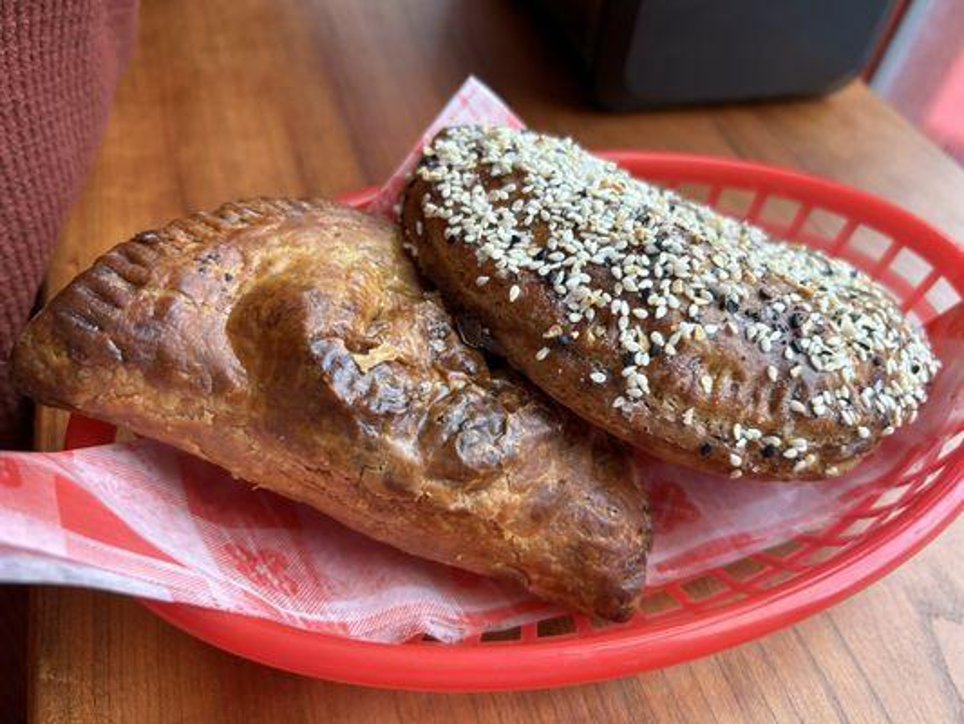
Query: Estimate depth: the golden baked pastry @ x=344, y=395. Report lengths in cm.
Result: 29.9 centimeters.
